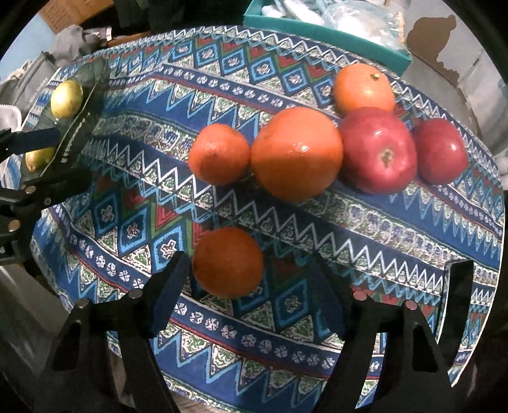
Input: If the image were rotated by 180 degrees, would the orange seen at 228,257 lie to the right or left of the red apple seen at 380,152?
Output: right
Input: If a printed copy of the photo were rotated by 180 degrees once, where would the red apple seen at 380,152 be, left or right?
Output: left
